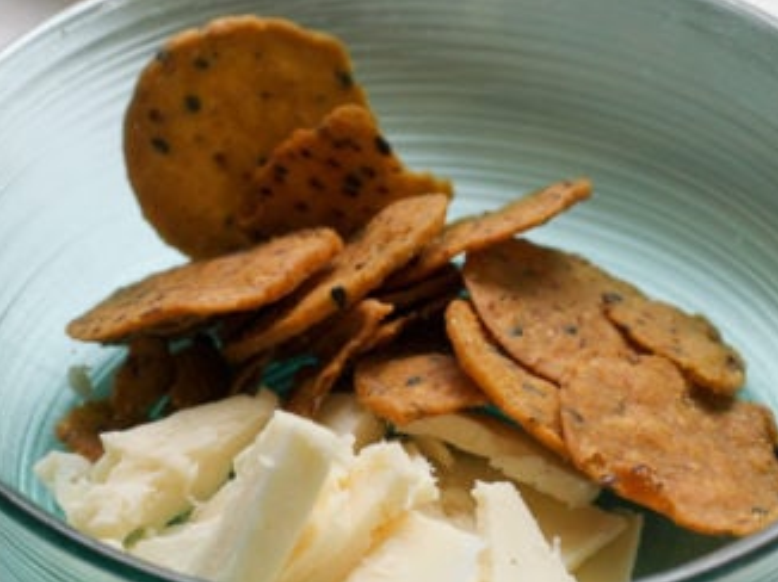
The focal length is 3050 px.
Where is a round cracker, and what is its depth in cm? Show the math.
Location: (208, 287)
Edge pixels: (68, 332), (342, 244)
Size in the image = √((342 - 68)² + (332 - 244)²) = 288 px
True size ≈ 4.1 cm
Depth = focal length · true size / size in the image = 3050 · 4.1 / 288 = 43.4 cm
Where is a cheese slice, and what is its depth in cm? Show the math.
Location: (153, 468)
Edge pixels: (63, 509), (273, 411)
Size in the image = √((273 - 63)² + (509 - 411)²) = 232 px
True size ≈ 3.2 cm
Depth = focal length · true size / size in the image = 3050 · 3.2 / 232 = 42.1 cm
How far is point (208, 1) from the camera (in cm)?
48.2
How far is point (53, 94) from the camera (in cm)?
47.2
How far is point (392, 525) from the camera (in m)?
0.40
